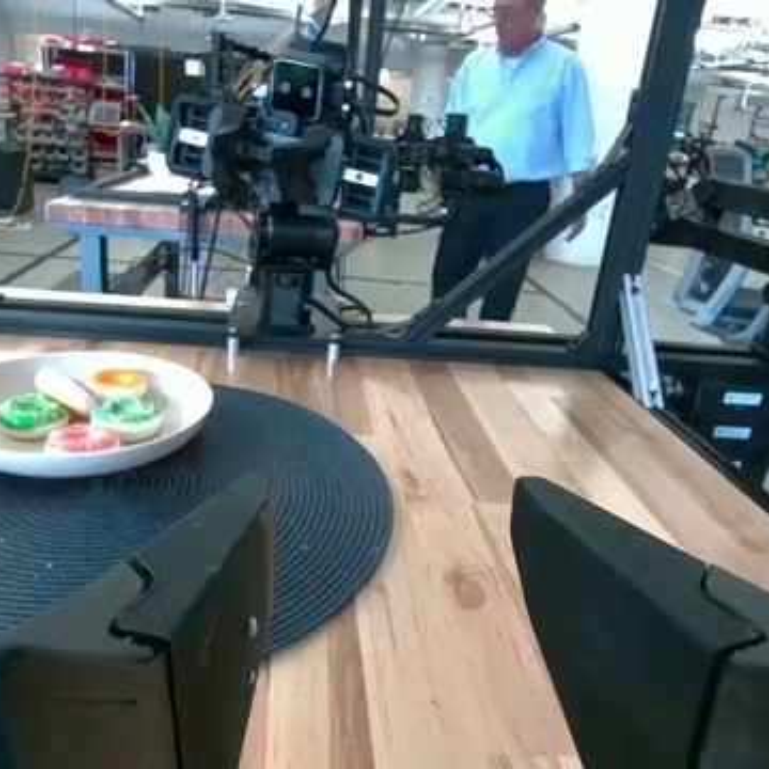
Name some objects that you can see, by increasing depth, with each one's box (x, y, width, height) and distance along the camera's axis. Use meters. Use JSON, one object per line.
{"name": "pink frosted donut", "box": [45, 423, 75, 32], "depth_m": 0.471}
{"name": "green frosted donut", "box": [92, 397, 68, 28], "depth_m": 0.518}
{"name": "orange frosted donut", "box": [83, 370, 67, 29], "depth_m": 0.560}

